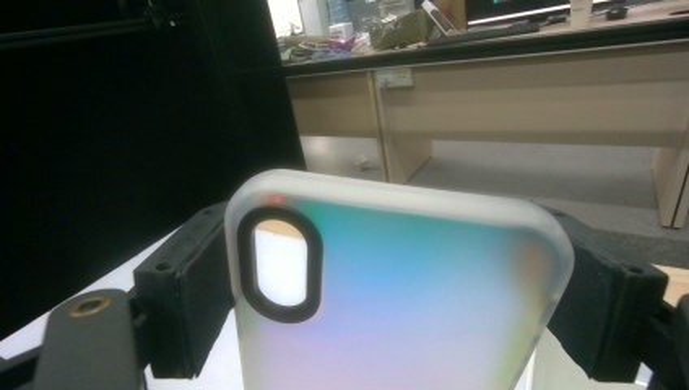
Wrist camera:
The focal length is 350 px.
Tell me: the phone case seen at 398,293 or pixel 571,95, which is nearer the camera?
The phone case seen at 398,293

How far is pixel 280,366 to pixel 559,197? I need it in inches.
74.7 inches

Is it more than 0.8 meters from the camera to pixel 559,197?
Yes

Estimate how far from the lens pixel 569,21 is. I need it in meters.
1.340 meters

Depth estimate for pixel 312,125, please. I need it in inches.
80.6 inches

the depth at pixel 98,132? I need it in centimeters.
113.3 centimeters

